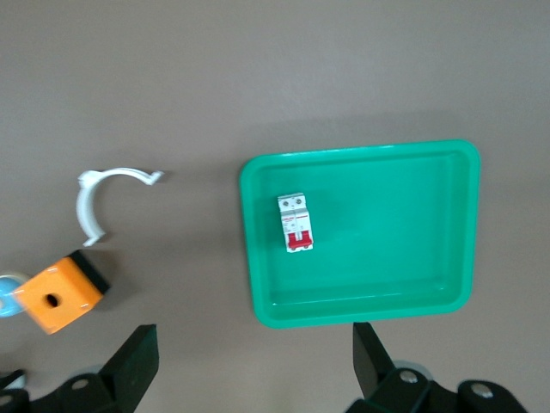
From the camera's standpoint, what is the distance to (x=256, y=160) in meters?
0.448

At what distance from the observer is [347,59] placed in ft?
1.459

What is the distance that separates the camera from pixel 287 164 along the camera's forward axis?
1.549 ft

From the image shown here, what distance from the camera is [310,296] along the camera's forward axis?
20.71 inches

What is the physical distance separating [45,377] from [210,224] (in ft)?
1.276

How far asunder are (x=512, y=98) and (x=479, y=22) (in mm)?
114

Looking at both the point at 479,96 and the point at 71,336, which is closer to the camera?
the point at 479,96

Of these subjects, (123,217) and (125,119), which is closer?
(125,119)

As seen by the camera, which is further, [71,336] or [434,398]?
[71,336]

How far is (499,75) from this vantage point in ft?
1.493

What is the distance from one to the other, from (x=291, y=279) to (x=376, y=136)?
24.8 centimetres

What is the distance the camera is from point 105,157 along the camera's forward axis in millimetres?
465

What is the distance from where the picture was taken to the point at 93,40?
0.429 metres

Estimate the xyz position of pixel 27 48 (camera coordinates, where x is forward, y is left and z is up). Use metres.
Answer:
(0.428, 0.325, 0.207)

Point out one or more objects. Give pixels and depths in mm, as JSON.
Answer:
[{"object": "green tray", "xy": [362, 151], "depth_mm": 451}]

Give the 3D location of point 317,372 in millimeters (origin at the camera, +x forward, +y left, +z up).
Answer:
(563, -69, -281)

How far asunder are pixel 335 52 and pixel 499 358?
0.572 m

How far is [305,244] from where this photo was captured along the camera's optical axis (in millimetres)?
433
